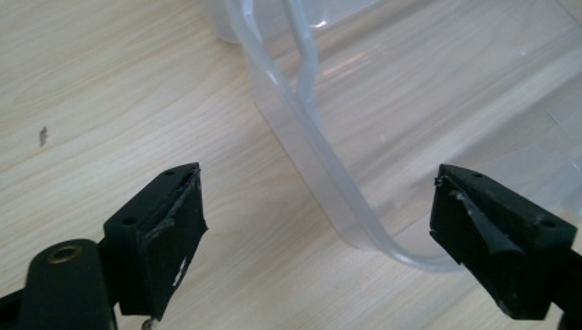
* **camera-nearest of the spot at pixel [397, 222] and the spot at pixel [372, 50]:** The spot at pixel [397, 222].
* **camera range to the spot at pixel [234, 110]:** 0.246 meters.
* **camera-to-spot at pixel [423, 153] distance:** 0.246 meters.
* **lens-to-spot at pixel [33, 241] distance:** 0.213 meters.
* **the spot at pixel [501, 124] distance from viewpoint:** 0.256 meters.
